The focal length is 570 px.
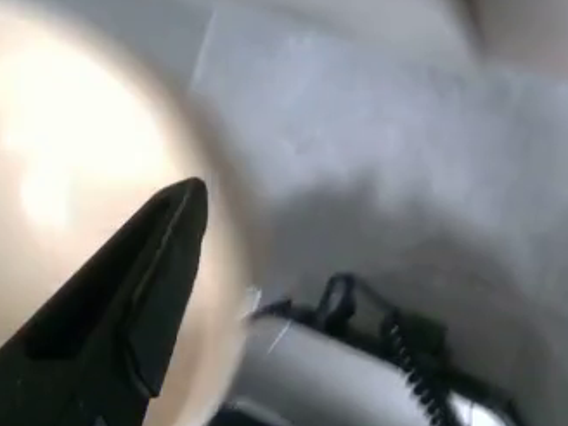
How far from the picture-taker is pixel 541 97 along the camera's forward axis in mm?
656

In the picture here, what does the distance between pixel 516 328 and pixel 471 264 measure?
3.87 inches

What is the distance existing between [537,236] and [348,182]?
0.860 feet

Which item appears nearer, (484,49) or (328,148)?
(484,49)

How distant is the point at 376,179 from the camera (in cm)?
76.3

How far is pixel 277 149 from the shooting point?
2.736 ft

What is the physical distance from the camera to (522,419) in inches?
26.92

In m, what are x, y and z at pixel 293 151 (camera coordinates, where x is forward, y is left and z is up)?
(0.822, -0.016, 0.088)

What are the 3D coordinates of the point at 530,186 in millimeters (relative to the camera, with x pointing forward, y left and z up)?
(666, -306, 33)

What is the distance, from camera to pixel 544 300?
0.663m

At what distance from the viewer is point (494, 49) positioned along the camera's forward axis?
1.850 feet

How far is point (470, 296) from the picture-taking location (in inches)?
27.91

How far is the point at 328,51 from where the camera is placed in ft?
2.584

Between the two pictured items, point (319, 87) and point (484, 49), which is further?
point (319, 87)

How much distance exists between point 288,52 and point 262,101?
7.9cm

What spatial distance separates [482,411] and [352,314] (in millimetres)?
220

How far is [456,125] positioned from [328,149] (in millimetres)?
183

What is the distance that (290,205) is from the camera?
0.831 metres

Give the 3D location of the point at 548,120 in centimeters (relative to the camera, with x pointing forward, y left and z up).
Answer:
(65.3, -32.3, 11.4)

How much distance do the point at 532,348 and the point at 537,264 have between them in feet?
0.354
